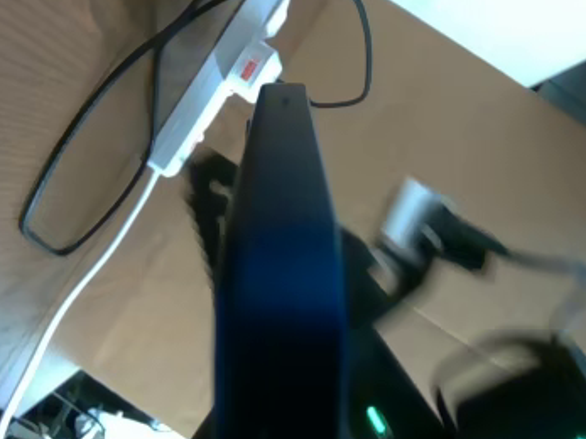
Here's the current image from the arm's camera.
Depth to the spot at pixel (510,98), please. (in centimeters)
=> roughly 93.9 cm
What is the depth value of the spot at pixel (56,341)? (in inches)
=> roughly 26.1 in
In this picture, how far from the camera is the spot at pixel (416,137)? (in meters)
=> roughly 0.945 m
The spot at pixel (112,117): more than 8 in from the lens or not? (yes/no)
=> yes
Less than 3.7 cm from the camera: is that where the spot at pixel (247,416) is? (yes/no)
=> no
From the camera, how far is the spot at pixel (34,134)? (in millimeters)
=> roughly 299 mm
